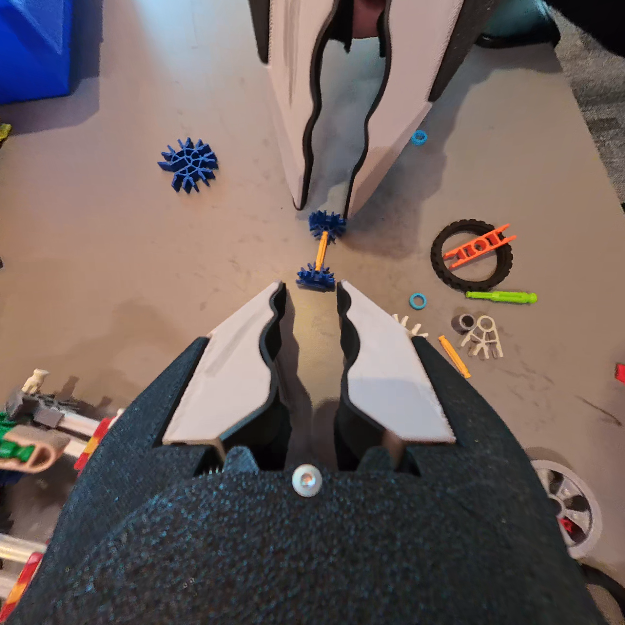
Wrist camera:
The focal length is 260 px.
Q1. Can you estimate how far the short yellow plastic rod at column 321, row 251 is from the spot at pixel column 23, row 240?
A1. 19.0 cm

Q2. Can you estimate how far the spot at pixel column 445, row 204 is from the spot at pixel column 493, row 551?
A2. 17.5 cm

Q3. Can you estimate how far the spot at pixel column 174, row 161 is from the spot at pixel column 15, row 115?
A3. 13.0 cm

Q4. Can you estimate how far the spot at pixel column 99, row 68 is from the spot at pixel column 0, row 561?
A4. 31.3 cm

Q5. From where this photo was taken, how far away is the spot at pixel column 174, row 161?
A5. 17.4 cm

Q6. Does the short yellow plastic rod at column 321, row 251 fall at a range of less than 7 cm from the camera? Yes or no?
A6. no

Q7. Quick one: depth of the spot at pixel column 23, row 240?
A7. 16.9 cm

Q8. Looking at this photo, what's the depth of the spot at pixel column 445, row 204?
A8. 16.8 cm

